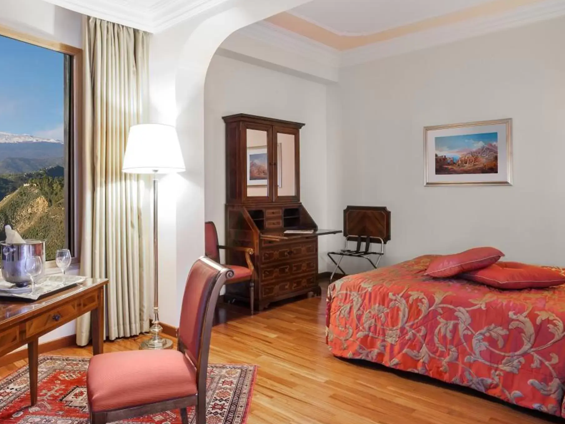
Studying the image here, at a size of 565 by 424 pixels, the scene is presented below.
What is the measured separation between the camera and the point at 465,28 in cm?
521

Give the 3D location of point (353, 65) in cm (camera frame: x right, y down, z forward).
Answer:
(92, -192, 619)

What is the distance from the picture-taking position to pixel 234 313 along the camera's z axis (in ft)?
15.4

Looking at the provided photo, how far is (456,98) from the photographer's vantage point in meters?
5.35

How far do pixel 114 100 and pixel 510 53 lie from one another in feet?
13.1

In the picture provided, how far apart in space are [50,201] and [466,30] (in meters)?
4.59

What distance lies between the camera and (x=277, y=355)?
350 cm

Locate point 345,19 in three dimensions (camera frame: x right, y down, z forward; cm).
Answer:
(66, -203, 498)

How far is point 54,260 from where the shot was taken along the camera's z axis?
3.63 meters

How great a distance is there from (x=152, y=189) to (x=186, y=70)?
107 cm

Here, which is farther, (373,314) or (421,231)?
(421,231)

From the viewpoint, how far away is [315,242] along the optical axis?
5.35 metres

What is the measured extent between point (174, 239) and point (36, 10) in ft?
6.78

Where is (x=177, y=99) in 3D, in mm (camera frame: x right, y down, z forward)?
(-913, -960, 3930)

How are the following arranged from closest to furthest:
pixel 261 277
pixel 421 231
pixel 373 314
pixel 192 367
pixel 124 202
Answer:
pixel 192 367 < pixel 373 314 < pixel 124 202 < pixel 261 277 < pixel 421 231

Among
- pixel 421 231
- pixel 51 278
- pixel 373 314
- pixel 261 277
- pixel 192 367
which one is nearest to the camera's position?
pixel 192 367

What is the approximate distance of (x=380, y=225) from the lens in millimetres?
5946

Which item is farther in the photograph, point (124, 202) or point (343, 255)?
point (343, 255)

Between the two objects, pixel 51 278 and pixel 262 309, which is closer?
pixel 51 278

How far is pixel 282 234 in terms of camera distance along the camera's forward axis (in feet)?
16.7

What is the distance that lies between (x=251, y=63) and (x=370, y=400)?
3965 millimetres

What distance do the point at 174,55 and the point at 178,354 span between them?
2706 millimetres

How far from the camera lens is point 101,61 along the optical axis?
147 inches
